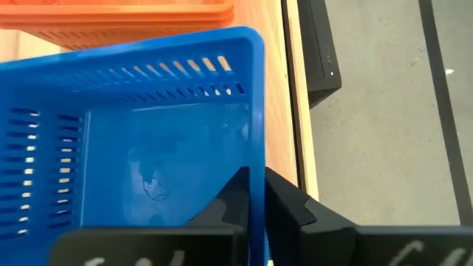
Do we move right or left to line up with the blue basket at (131, 117)? Answer: left
How far to go forward till I'm level with the orange basket at (81, 24), in cm? A rough figure will do. Number only. Answer: 7
What is the two-direction offset between the gripper axis and the orange basket at (81, 24), in cm? A rough figure will do. Answer: left 11, then up 7
How far does the TCP still need to travel forward to reach the level of the blue basket at (131, 117), in cm? A rough figure will do. Number only. Answer: 8
